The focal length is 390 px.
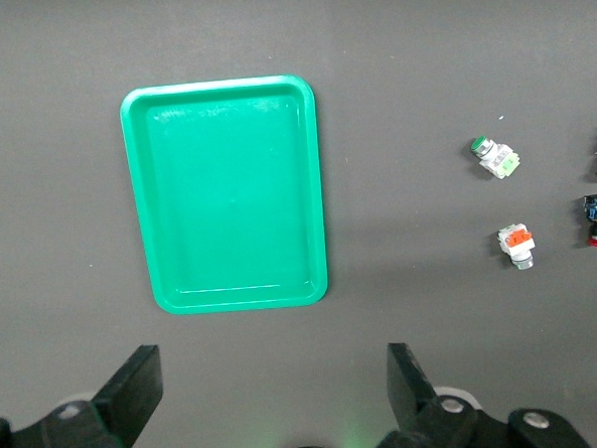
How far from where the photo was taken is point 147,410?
5.40 inches

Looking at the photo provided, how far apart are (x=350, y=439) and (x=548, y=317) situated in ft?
1.283

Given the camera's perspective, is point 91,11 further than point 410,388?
Yes

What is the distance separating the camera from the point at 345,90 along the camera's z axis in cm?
54.2

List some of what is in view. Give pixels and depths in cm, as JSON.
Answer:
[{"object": "green tray", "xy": [227, 193], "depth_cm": 57.8}]

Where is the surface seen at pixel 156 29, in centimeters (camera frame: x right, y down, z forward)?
(-19.2, -26.3, 52.4)

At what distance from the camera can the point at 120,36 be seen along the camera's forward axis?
52.7 centimetres

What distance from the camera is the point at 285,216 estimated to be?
58.5 centimetres

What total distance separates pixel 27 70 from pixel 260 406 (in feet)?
2.050

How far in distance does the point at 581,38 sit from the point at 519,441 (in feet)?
2.042

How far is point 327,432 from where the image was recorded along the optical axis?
68.2 cm

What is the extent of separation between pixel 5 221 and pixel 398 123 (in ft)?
1.988

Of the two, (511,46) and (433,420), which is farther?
(511,46)

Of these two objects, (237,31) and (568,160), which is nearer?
(237,31)

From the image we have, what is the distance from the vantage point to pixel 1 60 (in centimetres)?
53.5

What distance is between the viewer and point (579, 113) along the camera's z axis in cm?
54.7

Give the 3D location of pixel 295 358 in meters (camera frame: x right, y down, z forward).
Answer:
(-0.005, 0.223, 0.646)

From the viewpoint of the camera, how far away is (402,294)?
616 millimetres
